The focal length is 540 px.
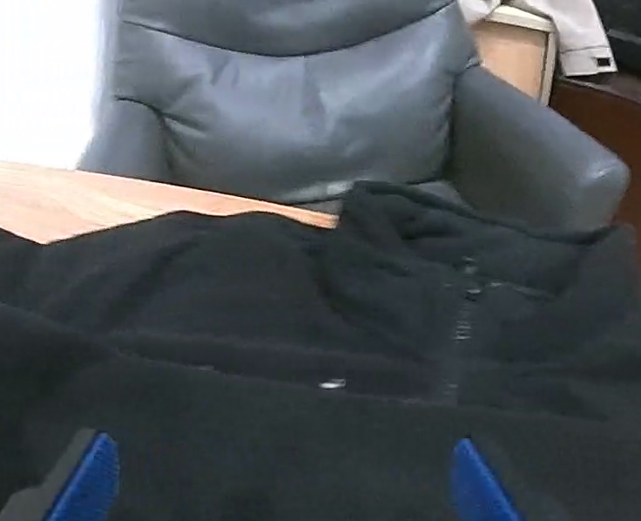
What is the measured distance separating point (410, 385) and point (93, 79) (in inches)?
33.50

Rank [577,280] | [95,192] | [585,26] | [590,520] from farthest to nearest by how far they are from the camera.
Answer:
[585,26] > [95,192] > [577,280] > [590,520]

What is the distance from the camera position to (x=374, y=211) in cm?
35.2

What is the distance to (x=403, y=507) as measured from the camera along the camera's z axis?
0.198 m

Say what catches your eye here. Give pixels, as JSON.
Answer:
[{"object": "black fleece jacket", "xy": [392, 397]}]

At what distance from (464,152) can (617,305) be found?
63.1 centimetres

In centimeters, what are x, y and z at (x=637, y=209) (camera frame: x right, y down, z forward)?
(71.9, -12.6, 106.8)

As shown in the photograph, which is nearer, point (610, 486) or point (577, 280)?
point (610, 486)

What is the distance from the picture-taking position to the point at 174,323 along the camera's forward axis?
30.1 centimetres

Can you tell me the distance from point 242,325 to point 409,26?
73.8 cm

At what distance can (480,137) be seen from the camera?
0.832 metres

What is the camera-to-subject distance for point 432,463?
8.40 inches

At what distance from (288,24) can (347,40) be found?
101 millimetres

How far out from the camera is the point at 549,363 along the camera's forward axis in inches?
10.80

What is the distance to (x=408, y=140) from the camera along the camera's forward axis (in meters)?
0.875

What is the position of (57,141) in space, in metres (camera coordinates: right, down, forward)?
(-0.447, -0.211, 0.832)

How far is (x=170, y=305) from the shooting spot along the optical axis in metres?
0.312

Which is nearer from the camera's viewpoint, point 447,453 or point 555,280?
point 447,453
